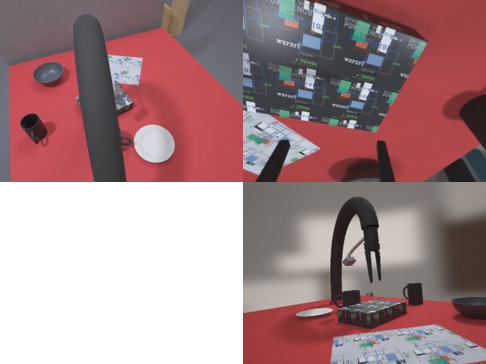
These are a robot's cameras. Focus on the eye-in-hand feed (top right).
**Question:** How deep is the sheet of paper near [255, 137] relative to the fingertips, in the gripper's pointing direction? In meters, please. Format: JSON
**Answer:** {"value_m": 0.128}

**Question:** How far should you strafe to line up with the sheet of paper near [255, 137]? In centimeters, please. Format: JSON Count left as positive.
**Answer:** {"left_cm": 19.3}

